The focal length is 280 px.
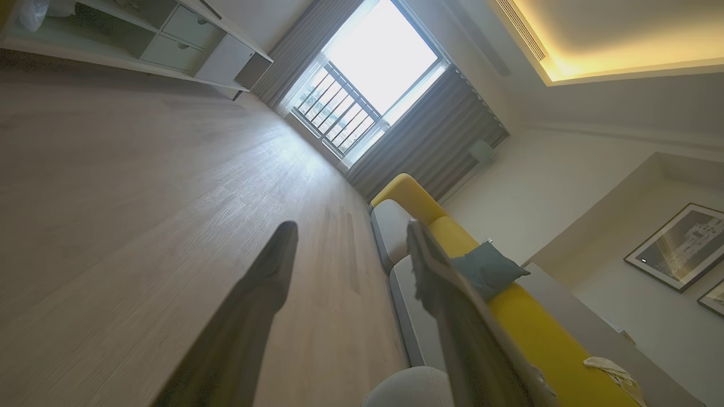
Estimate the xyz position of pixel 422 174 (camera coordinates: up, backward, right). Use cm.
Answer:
(26.4, -351.0, 77.8)

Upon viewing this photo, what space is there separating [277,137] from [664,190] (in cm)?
296.5

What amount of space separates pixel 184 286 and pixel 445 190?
127.12 inches

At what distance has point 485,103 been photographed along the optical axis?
10.875 ft

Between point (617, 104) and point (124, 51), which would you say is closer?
point (124, 51)

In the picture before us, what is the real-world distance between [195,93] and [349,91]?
1.973 m

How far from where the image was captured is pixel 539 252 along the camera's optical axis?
1.939 m

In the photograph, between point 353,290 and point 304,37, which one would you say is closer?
point 353,290

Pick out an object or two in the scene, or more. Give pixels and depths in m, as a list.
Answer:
- yellow-backed sofa [509, 306]: 1.582 m

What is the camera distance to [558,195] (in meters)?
2.164

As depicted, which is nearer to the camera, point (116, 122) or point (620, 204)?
point (116, 122)

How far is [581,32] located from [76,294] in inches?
128.00

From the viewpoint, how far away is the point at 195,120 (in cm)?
149.1

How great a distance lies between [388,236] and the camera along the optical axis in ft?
7.100

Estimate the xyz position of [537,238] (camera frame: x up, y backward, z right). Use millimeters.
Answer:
(-317, -2024, 1300)

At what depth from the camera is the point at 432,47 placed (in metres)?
3.345

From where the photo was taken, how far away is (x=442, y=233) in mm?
2558

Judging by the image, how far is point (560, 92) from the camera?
2.575m
